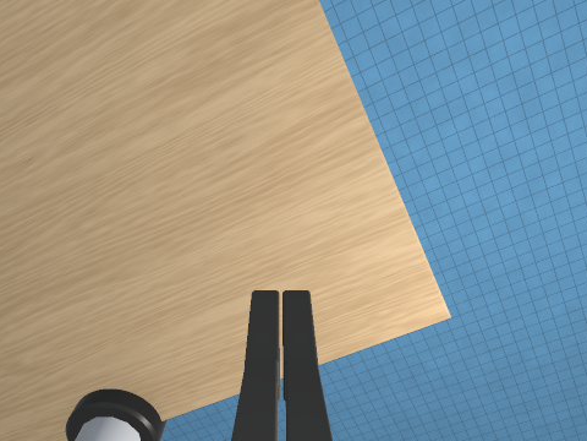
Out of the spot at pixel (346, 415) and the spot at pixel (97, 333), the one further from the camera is the spot at pixel (346, 415).
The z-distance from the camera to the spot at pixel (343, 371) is 1234 mm.
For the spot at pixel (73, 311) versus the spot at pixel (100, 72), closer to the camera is the spot at pixel (100, 72).
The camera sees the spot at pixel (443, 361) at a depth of 1217 mm.
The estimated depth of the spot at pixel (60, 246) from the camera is 369 mm.
